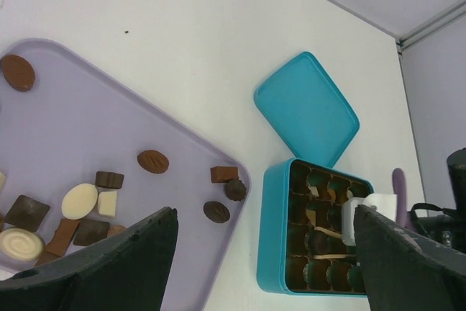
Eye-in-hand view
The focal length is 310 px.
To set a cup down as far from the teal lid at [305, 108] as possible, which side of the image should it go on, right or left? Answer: left
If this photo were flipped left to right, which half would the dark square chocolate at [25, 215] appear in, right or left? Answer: right
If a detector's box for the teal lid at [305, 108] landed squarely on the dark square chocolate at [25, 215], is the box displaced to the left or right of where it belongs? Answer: left
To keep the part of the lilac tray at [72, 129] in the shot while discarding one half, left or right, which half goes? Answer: right
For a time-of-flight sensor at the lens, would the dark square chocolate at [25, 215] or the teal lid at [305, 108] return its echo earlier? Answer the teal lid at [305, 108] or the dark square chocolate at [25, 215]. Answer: the dark square chocolate
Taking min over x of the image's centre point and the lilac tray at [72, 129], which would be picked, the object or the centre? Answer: the object
